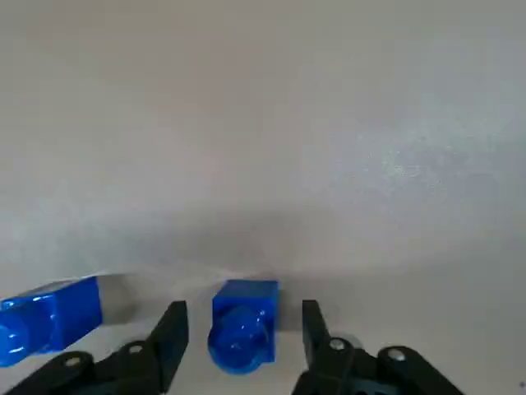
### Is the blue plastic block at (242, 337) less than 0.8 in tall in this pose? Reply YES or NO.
NO.

